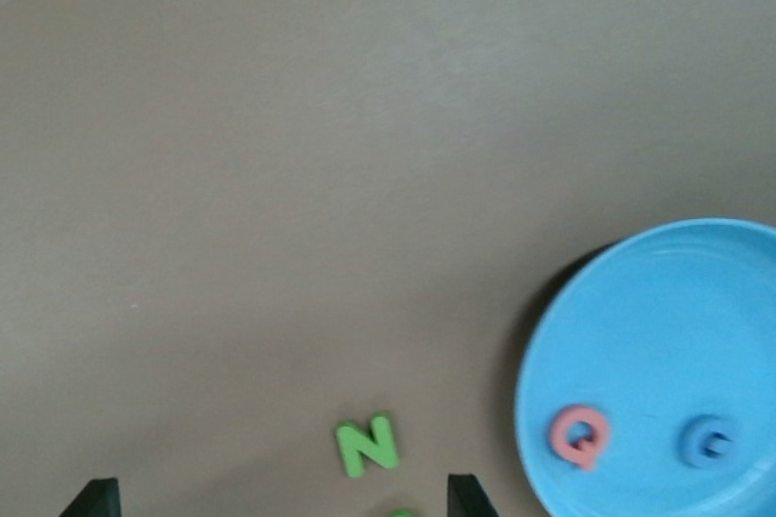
gripper has to go right for the blue plate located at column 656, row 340? (yes/no)
=> Yes.
How far forward until the jaws are level with the blue plate? No need to be exact. Answer in a sentence.
=> Moving straight along its axis, the tool tip reaches the level of the blue plate after 15cm.
